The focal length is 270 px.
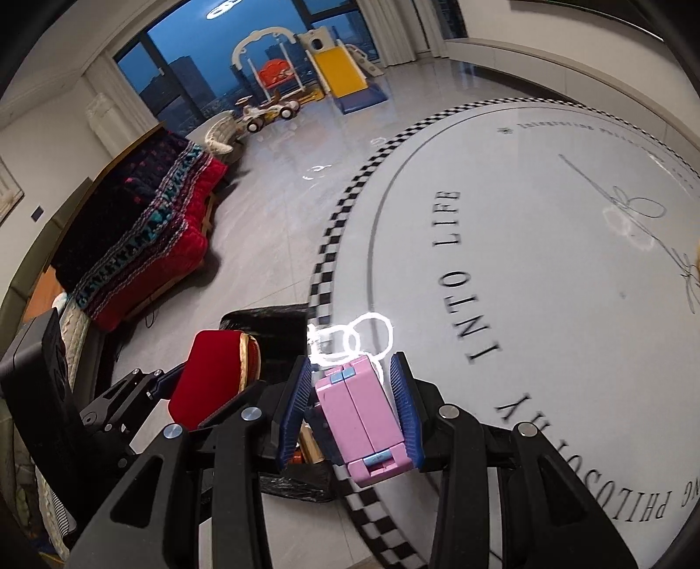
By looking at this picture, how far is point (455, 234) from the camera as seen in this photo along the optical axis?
0.750 ft

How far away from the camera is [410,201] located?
27.1cm

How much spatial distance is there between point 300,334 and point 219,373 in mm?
417

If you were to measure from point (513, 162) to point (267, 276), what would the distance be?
0.849 m

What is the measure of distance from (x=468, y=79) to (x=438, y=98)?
65.2 centimetres

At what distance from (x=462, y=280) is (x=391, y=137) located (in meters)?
1.317

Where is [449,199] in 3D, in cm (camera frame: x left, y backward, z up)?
(-10.1, -25.4, 10.0)

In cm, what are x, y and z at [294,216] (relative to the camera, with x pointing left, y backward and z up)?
(24.2, -108.4, 33.4)

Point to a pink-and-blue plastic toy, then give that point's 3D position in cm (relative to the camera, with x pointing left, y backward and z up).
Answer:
(361, 420), at (-0.4, -9.4, -4.7)

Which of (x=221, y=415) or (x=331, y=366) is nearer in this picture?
(x=221, y=415)

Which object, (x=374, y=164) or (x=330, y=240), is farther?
(x=374, y=164)

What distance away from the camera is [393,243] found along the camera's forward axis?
0.247m

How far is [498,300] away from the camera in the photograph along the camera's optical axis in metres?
0.183

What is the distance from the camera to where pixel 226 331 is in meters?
0.159

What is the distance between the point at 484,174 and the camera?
259 millimetres

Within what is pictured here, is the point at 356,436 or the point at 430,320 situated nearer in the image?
the point at 356,436

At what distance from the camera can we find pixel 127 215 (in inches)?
28.62

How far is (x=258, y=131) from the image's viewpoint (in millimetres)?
2226
